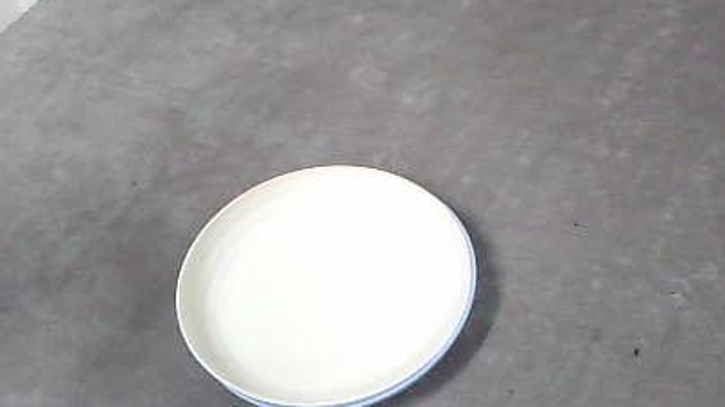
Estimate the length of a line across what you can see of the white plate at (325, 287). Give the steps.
True size: about 21.0 cm
Edges: (176, 290), (474, 290)
Size in the image = 474 - 176 = 298 px
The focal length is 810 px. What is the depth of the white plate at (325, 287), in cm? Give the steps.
Distance from the camera = focal length * true size / size in the image = 810 * 21.0 / 298 = 57.1 cm
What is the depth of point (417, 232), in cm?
56.8
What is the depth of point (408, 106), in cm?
67.3
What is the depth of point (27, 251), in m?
0.678
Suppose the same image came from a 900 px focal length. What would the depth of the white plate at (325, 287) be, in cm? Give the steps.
Distance from the camera = focal length * true size / size in the image = 900 * 21.0 / 298 = 63.4 cm
